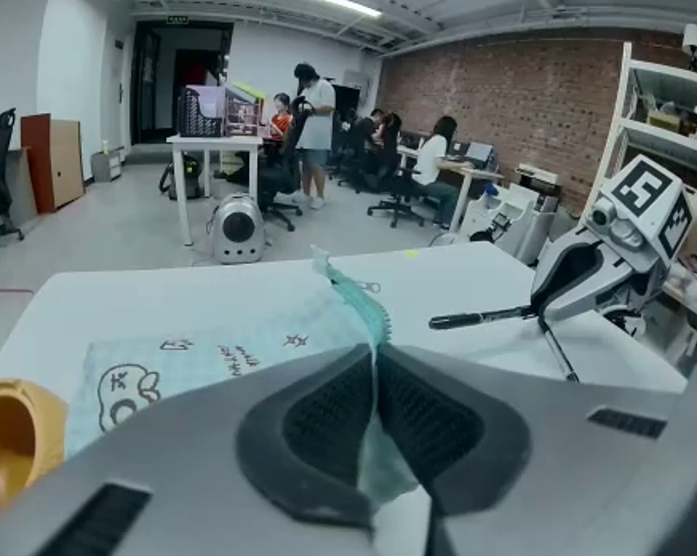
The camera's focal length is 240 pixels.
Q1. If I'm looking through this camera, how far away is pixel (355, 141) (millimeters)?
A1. From the viewpoint of this photo, pixel (355, 141) is 3102 mm away.

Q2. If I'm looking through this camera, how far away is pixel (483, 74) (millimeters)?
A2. From the viewpoint of this photo, pixel (483, 74) is 2051 mm away.

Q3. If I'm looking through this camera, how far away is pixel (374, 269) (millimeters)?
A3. From the viewpoint of this photo, pixel (374, 269) is 331 mm away.

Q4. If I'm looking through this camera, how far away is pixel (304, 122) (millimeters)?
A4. From the viewpoint of this photo, pixel (304, 122) is 1641 mm away.

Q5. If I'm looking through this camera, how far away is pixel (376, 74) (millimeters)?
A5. From the viewpoint of this photo, pixel (376, 74) is 3774 mm away.

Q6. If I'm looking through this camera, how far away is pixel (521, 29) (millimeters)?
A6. From the viewpoint of this photo, pixel (521, 29) is 1375 mm away.

